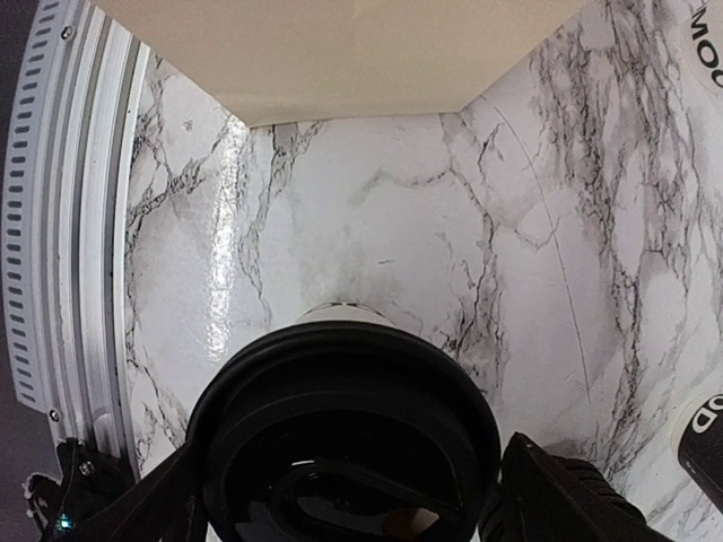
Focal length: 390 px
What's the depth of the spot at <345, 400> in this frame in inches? Looks like 3.2 in.
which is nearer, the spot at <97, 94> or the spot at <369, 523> The spot at <369, 523>, I think.
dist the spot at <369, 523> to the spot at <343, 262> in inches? Just about 5.2 in.
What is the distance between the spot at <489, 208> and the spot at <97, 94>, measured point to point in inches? Close to 9.6 in.
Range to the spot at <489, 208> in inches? Looks like 7.6 in.
